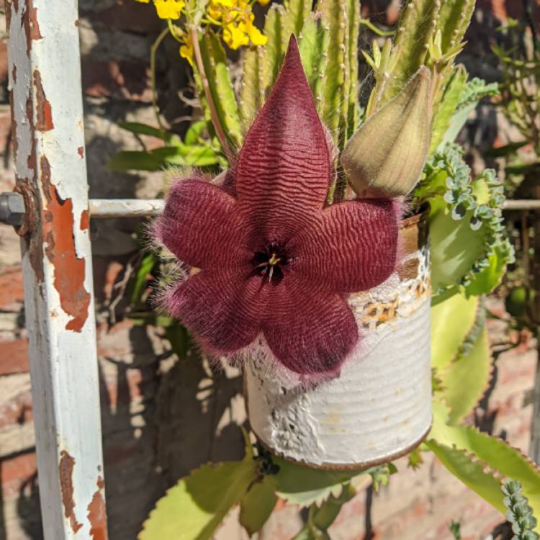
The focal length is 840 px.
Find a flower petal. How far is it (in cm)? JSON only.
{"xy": [284, 158], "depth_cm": 34.1}
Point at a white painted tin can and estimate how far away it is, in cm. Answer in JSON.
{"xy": [363, 383], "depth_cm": 41.4}
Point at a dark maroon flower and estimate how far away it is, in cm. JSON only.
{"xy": [278, 242], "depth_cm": 35.8}
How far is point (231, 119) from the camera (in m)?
0.42
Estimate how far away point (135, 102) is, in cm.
54.8
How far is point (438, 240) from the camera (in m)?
0.45
